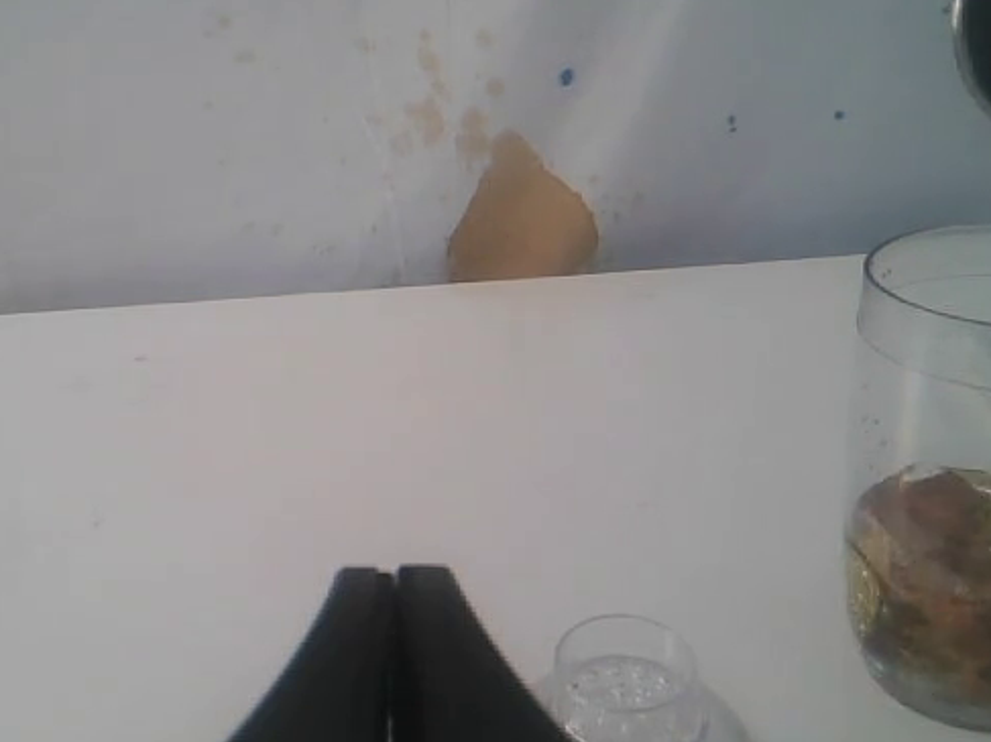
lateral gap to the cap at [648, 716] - 7.7 cm right
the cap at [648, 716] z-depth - 29.1 cm
